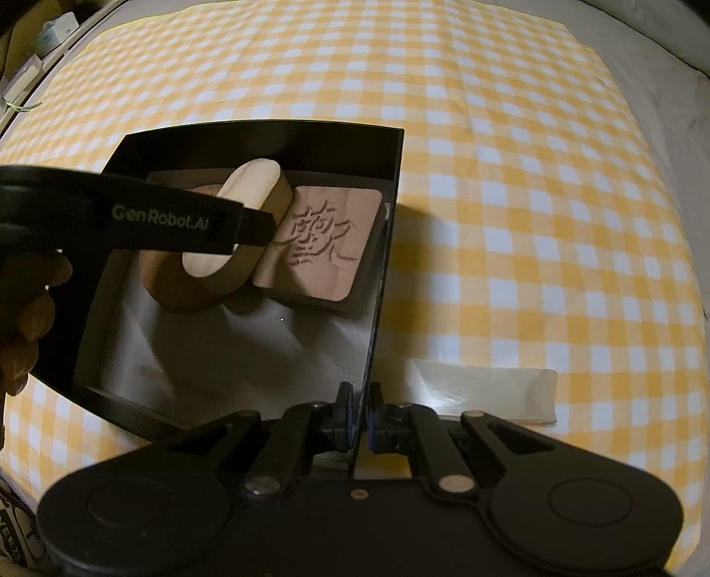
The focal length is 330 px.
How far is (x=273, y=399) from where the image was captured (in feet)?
0.592

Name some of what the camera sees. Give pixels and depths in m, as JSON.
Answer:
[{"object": "carved tile", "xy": [322, 242], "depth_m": 0.188}]

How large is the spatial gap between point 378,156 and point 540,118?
0.206 metres

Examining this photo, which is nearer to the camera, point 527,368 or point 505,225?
point 527,368

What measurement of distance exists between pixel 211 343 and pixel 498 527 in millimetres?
189

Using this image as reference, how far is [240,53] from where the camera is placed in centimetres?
29.8

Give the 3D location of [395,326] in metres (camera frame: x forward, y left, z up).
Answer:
(0.194, -0.020, -0.012)

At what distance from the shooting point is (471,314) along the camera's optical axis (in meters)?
0.195

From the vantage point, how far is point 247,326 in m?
0.193

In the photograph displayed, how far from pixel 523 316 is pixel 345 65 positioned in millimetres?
293

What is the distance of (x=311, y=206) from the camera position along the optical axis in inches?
7.72

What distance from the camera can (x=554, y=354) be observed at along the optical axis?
186 millimetres

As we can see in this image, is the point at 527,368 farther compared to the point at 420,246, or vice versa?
the point at 420,246

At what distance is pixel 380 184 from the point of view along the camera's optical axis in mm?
200

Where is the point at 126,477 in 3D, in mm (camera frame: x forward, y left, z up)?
(47, 47, -34)

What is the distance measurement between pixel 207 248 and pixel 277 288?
7.3 centimetres

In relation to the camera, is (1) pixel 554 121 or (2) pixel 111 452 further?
(1) pixel 554 121

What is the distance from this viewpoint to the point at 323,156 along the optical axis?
188 mm
